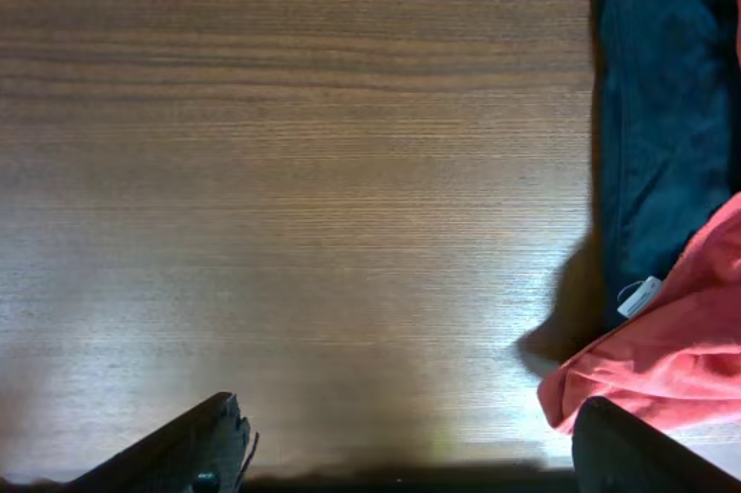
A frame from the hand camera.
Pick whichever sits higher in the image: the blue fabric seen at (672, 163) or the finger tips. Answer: The blue fabric seen at (672, 163)
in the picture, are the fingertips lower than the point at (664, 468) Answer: No
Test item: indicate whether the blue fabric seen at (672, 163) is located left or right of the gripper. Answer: Right
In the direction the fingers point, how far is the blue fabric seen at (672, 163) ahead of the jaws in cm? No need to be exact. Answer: 19 cm
